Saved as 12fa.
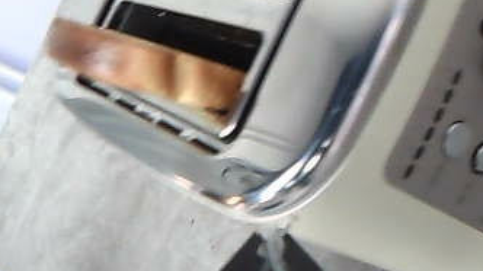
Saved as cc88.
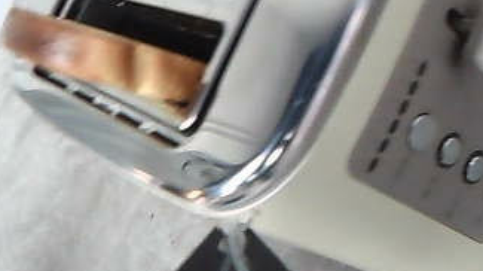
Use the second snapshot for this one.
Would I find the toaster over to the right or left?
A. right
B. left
A
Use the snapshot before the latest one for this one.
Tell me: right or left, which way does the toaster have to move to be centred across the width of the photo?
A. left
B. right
A
